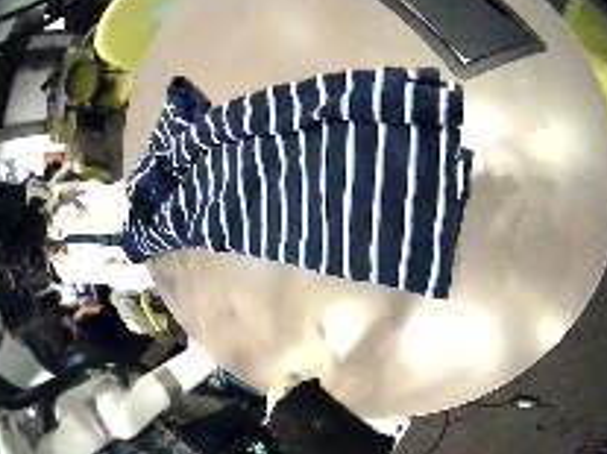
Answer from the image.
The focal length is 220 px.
what depth is point (x=238, y=364) at
I need it in inches.
Answer:
14.4
what depth is point (x=244, y=402) at
I need it in inches.
Answer:
19.1
what depth is point (x=297, y=74) at
I need it in inches.
Answer:
9.4
what depth is point (x=370, y=203) at
I need it in inches.
Answer:
7.8
what depth is point (x=186, y=367) at
I need it in inches.
Answer:
16.9
what depth is point (x=306, y=256) at
I need it in inches.
Answer:
9.7
camera to point (x=473, y=399) distance pls
I need it in inches.
Answer:
6.8
Point (x=297, y=74) to point (x=370, y=203), how far, in inches?
Answer:
7.0
